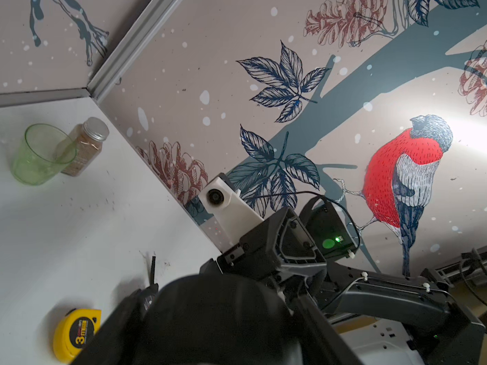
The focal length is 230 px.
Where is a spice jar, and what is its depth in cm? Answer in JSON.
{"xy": [90, 133], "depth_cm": 41.0}
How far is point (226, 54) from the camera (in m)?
0.60
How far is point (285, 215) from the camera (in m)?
0.23
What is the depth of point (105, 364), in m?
0.07
